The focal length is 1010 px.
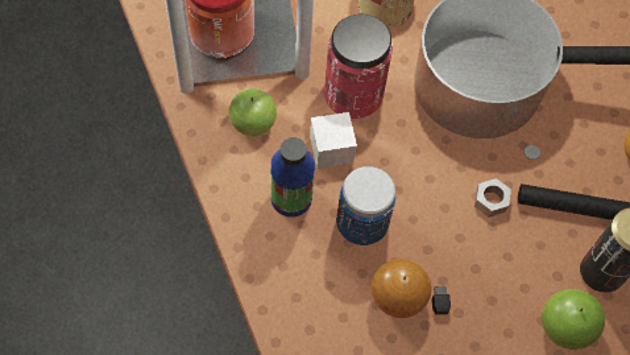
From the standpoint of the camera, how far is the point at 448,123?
1301 millimetres

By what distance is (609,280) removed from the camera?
3.896 feet

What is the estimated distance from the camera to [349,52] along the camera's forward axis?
1205 mm

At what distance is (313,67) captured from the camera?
4.429ft

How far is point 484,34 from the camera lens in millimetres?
1377

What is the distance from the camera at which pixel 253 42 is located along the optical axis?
53.27 inches

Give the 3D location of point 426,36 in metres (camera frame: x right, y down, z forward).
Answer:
(0.142, -0.181, 1.312)

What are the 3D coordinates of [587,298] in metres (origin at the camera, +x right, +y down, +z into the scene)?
(0.303, 0.136, 1.159)

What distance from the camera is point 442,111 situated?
128.8cm

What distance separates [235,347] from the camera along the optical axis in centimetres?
204.4

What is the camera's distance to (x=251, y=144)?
129.6 centimetres

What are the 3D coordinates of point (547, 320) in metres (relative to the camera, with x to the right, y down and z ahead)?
(0.261, 0.161, 1.164)
